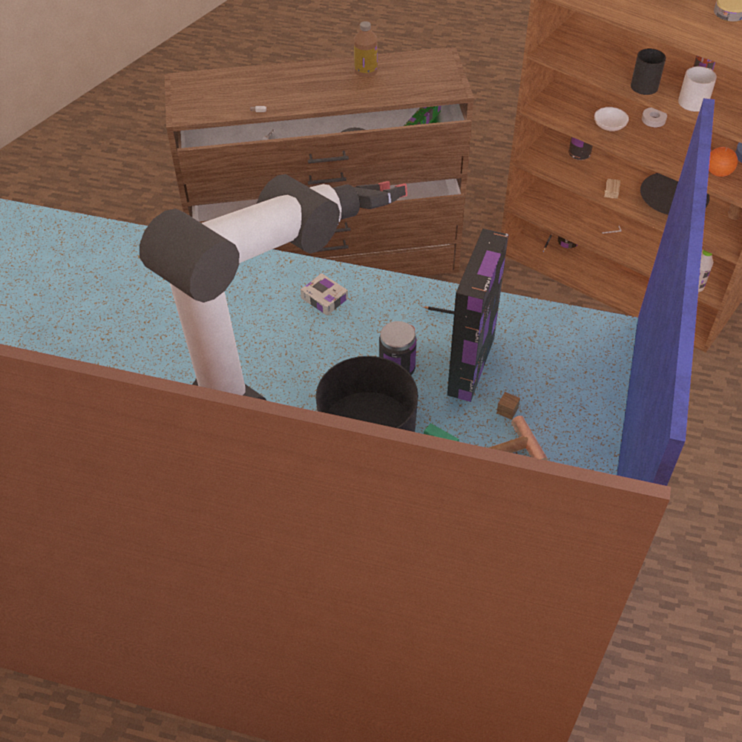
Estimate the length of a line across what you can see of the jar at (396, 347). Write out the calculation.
Actual size ≈ 7.5 cm
Endpoints: (379, 347), (416, 348)
Size in the image = √((416 − 379)² + (348 − 347)²) = 37 px
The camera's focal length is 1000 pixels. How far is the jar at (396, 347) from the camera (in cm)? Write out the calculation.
Distance = focal length × actual size ÷ size in the image = 1000 × 7.5 ÷ 37 = 202.7 cm
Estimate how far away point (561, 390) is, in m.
2.095
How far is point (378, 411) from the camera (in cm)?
205.8
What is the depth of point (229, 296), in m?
2.273
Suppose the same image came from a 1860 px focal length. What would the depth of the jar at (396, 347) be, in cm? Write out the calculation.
Distance = focal length × actual size ÷ size in the image = 1860 × 7.5 ÷ 37 = 377.0 cm
